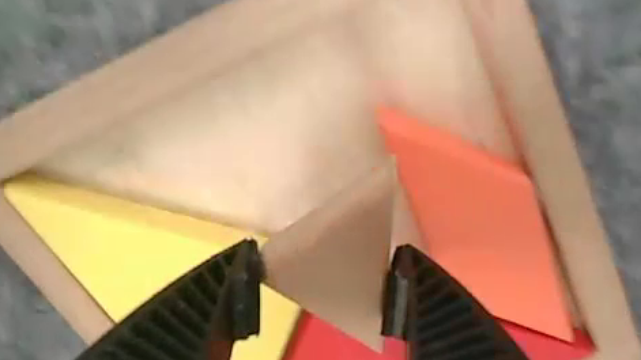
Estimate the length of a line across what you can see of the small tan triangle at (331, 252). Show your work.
Real size: about 2.5 cm
Opposite edges: (264, 246), (388, 257)
Size in the image = sqrt((388 - 264)^2 + (257 - 246)^2) = 124 px
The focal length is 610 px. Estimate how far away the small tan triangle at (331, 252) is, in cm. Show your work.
Distance from the camera = focal length * real size / size in the image = 610 * 2.5 / 124 = 12.3 cm
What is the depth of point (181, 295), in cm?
10.3
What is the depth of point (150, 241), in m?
0.14
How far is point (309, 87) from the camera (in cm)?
12.6
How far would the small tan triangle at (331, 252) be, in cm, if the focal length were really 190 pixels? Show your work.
Distance from the camera = focal length * real size / size in the image = 190 * 2.5 / 124 = 3.8 cm
